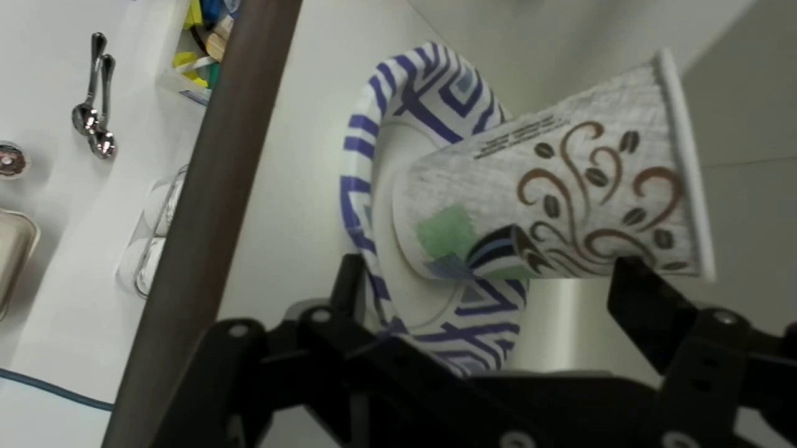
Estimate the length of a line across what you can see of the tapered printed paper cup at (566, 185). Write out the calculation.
Physical size ~ 12.3 cm
Edge pixels: (393, 216), (698, 163)
Size in pixels = sqrt((698 - 393)**2 + (216 - 163)**2) = 310 px
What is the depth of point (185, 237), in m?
0.180
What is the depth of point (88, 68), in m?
0.702
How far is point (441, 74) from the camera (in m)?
0.213
